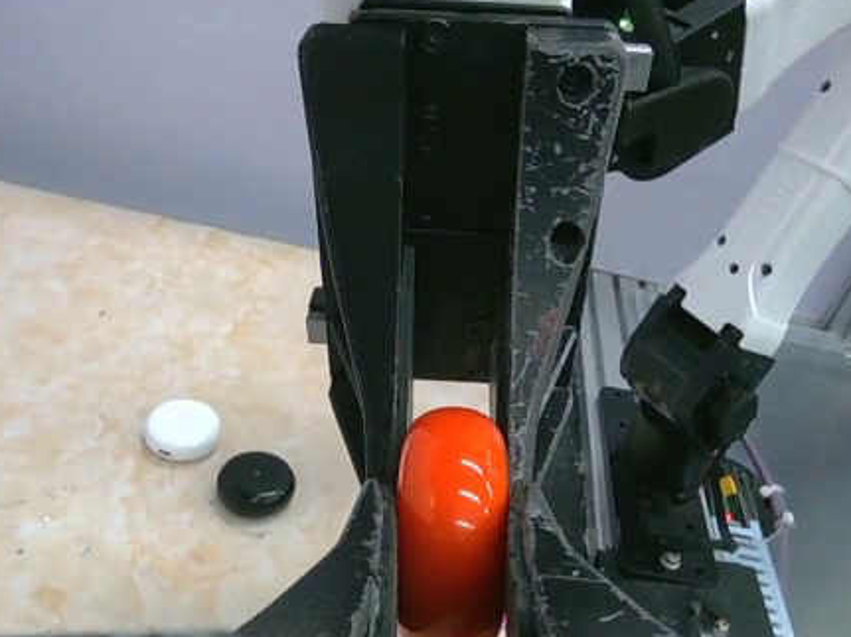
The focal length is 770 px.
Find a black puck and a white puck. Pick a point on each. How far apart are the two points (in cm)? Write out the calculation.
Black puck: pixel (255, 482), depth ≈ 48.6 cm
White puck: pixel (180, 430), depth ≈ 50.6 cm
Gap across the image ≈ 6.3 cm
Depth gap = 50.6 − 48.6 = 2.0 cm
Distance = √(gap across the image² + depth gap²) = √(6.3² + 2.0²) = 6.6 cm
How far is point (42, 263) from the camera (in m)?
0.645
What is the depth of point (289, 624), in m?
0.083
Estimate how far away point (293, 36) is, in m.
0.698
